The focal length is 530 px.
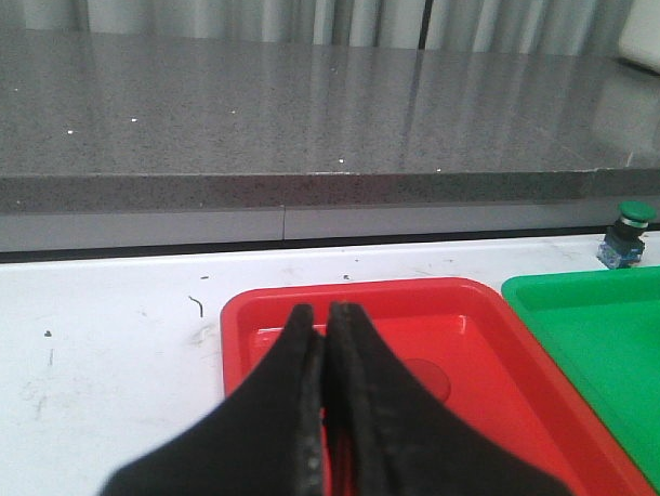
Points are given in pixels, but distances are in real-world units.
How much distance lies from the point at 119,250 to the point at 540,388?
1.427ft

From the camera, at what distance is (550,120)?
803 mm

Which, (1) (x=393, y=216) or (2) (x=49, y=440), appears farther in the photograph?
(1) (x=393, y=216)

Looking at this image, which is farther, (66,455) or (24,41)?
(24,41)

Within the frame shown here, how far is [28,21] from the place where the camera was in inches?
40.07

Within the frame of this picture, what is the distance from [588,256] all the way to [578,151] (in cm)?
14.2

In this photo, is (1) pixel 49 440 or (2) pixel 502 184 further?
(2) pixel 502 184

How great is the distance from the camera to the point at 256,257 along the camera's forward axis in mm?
597

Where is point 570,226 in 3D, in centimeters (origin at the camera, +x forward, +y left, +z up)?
(69.1, -31.2, 2.8)

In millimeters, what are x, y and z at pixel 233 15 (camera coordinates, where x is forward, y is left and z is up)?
(1124, 208, 499)

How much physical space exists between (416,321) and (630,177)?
0.35 meters

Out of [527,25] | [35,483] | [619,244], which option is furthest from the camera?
[527,25]

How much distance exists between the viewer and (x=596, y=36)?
4.258 feet

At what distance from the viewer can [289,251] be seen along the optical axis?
2.008 ft

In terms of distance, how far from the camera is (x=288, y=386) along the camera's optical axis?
0.09m

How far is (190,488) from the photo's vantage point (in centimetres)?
5.9

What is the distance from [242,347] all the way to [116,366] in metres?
0.10

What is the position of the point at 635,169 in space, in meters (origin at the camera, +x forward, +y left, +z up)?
(0.654, -0.376, 0.097)

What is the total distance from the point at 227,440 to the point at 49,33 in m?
1.17

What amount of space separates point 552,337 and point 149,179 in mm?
407

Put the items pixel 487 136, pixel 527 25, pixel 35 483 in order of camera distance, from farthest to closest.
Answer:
pixel 527 25 → pixel 487 136 → pixel 35 483

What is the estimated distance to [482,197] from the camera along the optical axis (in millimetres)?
630

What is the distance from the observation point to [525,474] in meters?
0.07
